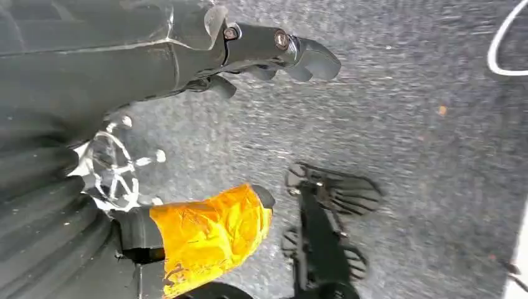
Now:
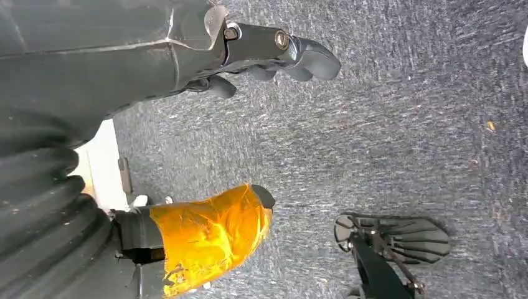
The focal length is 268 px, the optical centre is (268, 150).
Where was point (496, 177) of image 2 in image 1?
[432, 155]
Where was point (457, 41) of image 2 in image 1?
[441, 21]
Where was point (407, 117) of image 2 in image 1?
[376, 86]
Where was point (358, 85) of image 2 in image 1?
[339, 42]
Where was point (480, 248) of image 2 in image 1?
[401, 209]
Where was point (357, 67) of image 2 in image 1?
[343, 23]
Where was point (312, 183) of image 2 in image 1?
[275, 130]
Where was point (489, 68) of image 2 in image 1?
[459, 56]
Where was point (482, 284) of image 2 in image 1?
[394, 236]
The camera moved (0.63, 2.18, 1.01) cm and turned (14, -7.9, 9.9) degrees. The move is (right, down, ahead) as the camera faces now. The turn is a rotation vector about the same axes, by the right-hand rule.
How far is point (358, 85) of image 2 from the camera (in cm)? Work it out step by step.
Match in image 1: (339, 42)
Lens distortion: small
Without the rotation = (339, 42) rotated by (-14, 7.9, -9.9) degrees = (360, 96)
Parallax in y = 96 − 85 = 11 px
Pixels from centre = 96 − 150 = -54 px
Depth = (focal length × move down − pixels from centre × move ahead) ÷ parallax = (268 × 2.18 − (-54) × 1.01) ÷ 11 = (584.24 − (-54.54)) ÷ 11 = 638.78 ÷ 11 = 58.1 cm
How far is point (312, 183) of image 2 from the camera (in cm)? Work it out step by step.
Match in image 1: (275, 130)
Lens distortion: small
Without the rotation = (275, 130) rotated by (-14, 7.9, -9.9) degrees = (315, 192)
Parallax in y = 192 − 183 = 9 px, too small to triangulate
Depth by eye ≈ 65.6 cm
